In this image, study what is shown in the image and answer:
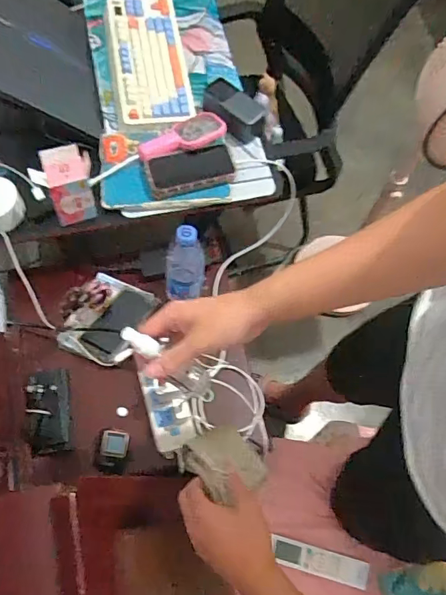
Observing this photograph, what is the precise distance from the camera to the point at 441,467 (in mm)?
480

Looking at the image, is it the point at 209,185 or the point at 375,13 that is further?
the point at 375,13

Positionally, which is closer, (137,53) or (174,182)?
(174,182)

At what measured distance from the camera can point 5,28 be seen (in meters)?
0.822

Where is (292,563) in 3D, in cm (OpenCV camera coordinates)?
(12.6, 50.4, 76.7)

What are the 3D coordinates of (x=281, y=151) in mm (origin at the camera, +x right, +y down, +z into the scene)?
(125, -328, 1186)

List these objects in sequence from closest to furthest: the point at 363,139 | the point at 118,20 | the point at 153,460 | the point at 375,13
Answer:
the point at 153,460, the point at 118,20, the point at 375,13, the point at 363,139

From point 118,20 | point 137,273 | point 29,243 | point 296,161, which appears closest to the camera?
point 29,243

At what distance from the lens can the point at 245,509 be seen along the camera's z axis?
465 millimetres

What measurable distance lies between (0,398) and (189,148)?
562 millimetres

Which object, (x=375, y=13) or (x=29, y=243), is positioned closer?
(x=29, y=243)

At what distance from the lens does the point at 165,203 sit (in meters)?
0.843

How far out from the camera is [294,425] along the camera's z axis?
4.548 ft

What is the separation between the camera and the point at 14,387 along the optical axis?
72.0 centimetres

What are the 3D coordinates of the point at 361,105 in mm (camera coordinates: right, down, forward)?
(431, -593, 1686)

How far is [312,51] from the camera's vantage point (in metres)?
1.540

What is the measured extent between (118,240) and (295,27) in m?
0.967

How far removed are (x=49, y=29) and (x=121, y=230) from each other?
0.461 m

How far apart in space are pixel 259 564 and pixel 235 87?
2.821 feet

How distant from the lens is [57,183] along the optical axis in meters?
0.730

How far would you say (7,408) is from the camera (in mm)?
695

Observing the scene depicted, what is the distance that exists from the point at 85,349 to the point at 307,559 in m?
0.574

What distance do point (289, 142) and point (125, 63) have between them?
426mm
